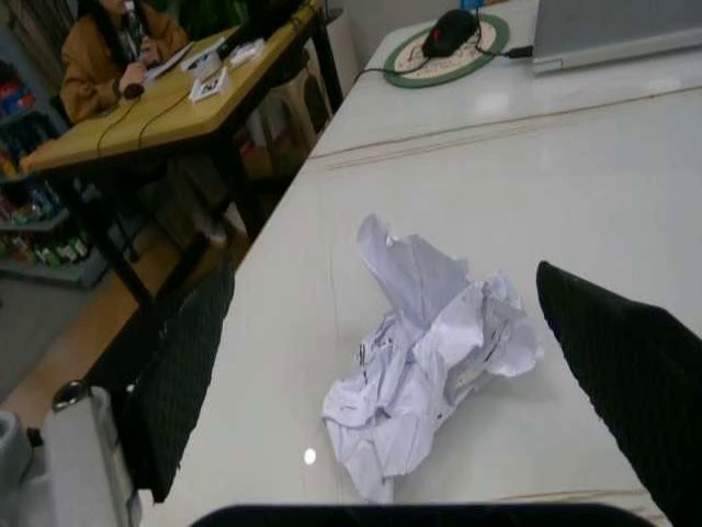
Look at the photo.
Measured from the camera, point x=331, y=412 is 11.3 inches away.
Of point x=360, y=96 and point x=108, y=247, the camera is farther from point x=108, y=247.
The distance between the camera and point x=470, y=187 comes out to 15.9 inches.
Point x=205, y=30 sits 84.4 inches from the camera.
Looking at point x=344, y=32 and point x=409, y=161, the one further back is point x=344, y=32.
